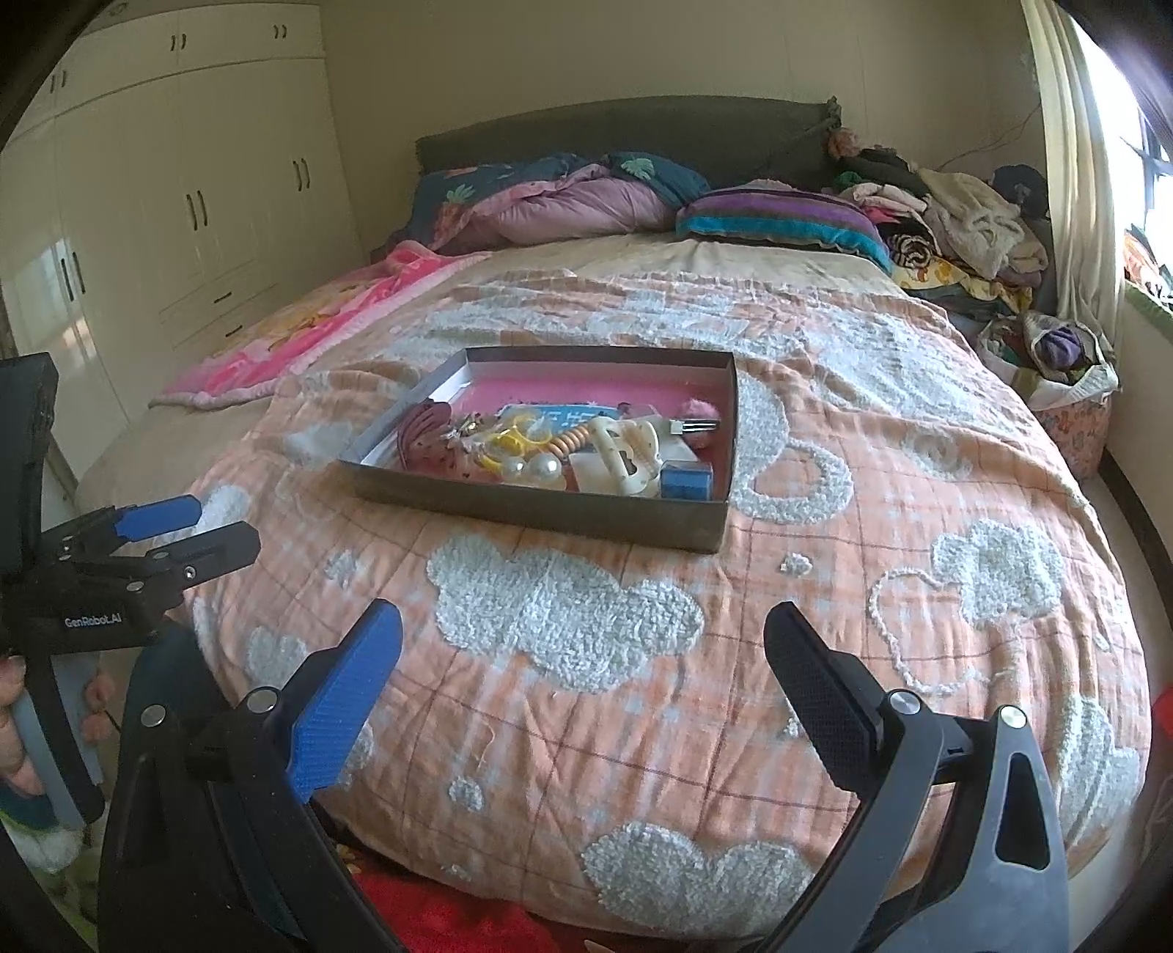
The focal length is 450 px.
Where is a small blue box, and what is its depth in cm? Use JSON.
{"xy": [682, 478], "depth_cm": 26.2}
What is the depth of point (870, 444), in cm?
32.9
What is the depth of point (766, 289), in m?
0.698
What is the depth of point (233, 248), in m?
1.625
